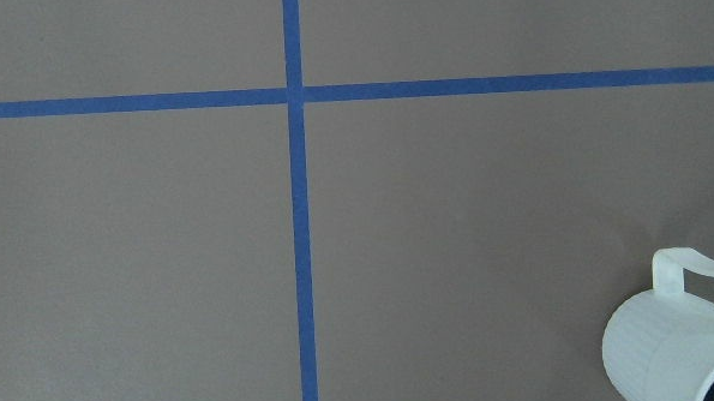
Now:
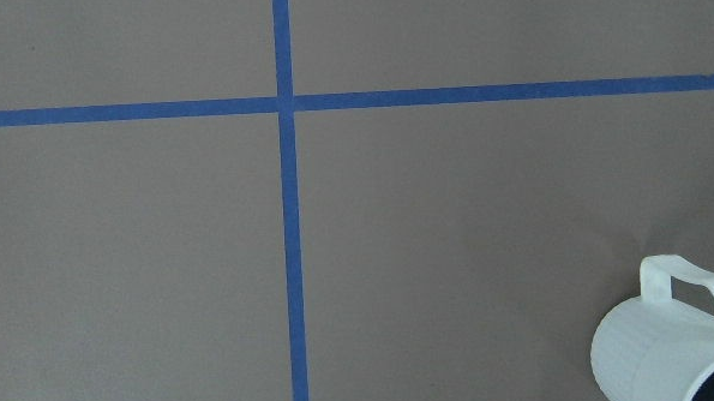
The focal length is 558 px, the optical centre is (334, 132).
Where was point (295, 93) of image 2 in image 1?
[305, 83]
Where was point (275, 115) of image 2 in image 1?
[284, 107]
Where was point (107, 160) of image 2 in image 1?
[116, 151]
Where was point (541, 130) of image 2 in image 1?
[552, 121]
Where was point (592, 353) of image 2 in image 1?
[603, 347]
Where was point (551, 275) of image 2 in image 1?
[562, 268]
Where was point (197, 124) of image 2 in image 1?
[206, 115]
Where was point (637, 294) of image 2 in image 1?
[650, 287]
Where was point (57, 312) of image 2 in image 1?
[65, 304]
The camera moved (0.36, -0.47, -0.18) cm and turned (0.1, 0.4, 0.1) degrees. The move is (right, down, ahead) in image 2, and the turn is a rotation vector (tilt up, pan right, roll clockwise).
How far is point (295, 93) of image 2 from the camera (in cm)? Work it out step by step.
Same point in image 1: (305, 83)
Lens distortion: small
Without the rotation = (305, 83) rotated by (-0.1, -0.4, -0.1) degrees = (301, 84)
Parallax in y = 84 - 93 = -9 px, too small to triangulate
Estimated depth ≈ 35.2 cm
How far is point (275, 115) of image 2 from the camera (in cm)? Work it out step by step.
Same point in image 1: (284, 107)
Lens distortion: small
Without the rotation = (284, 107) rotated by (-0.1, -0.4, -0.1) degrees = (280, 108)
Parallax in y = 108 - 115 = -7 px, too small to triangulate
Estimated depth ≈ 35.2 cm
